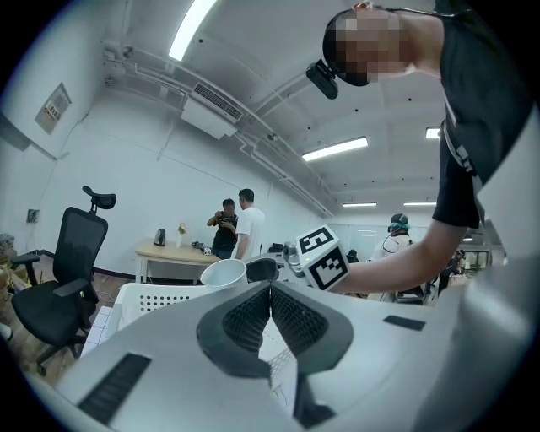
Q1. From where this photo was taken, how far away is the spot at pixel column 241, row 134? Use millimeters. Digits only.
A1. 2129

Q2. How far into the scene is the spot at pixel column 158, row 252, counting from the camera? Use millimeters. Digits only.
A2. 1086

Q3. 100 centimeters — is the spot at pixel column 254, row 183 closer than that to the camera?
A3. no

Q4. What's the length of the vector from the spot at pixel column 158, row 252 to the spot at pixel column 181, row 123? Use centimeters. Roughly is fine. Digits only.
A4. 237

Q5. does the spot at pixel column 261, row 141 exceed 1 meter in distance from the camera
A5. yes

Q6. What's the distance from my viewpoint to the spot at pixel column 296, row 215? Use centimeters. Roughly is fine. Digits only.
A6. 438

